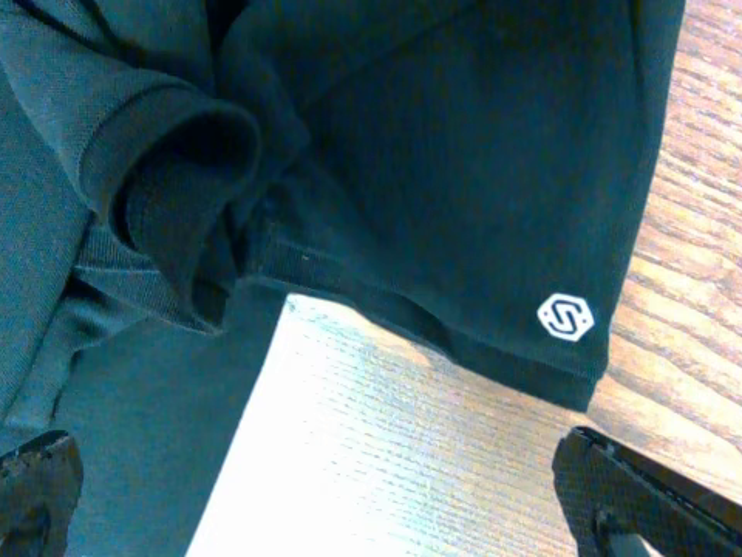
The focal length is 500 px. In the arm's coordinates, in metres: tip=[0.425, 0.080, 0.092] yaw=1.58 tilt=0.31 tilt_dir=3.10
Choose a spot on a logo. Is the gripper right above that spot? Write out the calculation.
Logo: pixel (565, 310)
Going straight down, the gripper lands at: (312, 328)
Error right in the picture ~ 0.094 m
Error up in the picture ~ 0.011 m
Picture right, in the arm's axes = (cos(yaw), sin(yaw)) = (cos(1.58), sin(1.58)) = (-0.009, 1.000)
Picture up, in the arm's axes = (-sin(yaw), cos(yaw)) = (-1.000, -0.009)
Move = error right * picture right + error up * picture up = 0.094 * (-0.009, 1.000) + 0.011 * (-1.000, -0.009) = (-0.012, 0.094) m
New position = tip + move = (0.425, 0.080) + (-0.012, 0.094) = (0.413, 0.174) m
Length of the move = sqrt((-0.012)**2 + 0.094**2) = 0.095 m
Lined up (within 0.02 m)? 0.095 >= 0.02, so no
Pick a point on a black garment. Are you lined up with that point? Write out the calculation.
Black garment: pixel (172, 160)
Going straight down, the gripper lands at: (312, 328)
Error right in the picture ~ -0.035 m
Error up in the picture ~ 0.058 m
Picture right, in the arm's axes = (cos(yaw), sin(yaw)) = (cos(1.58), sin(1.58)) = (-0.009, 1.000)
Picture up, in the arm's axes = (-sin(yaw), cos(yaw)) = (-1.000, -0.009)
Move = error right * picture right + error up * picture up = -0.035 * (-0.009, 1.000) + 0.058 * (-1.000, -0.009) = (-0.058, -0.036) m
New position = tip + move = (0.425, 0.080) + (-0.058, -0.036) = (0.367, 0.044) m
Length of the move = sqrt((-0.058)**2 + (-0.036)**2) = 0.068 m
Lined up (within 0.02 m)? 0.068 >= 0.02, so no
